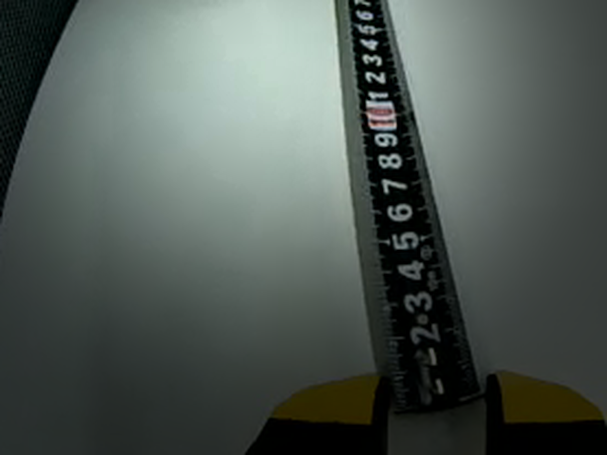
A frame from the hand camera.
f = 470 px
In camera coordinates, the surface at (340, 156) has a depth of 166mm.
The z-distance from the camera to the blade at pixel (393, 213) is 148mm.
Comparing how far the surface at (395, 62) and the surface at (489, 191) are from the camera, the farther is the surface at (395, 62).
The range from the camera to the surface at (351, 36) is 186mm.
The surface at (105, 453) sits 146mm from the camera.
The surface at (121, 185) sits 186mm from the camera.
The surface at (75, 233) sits 183mm from the camera.
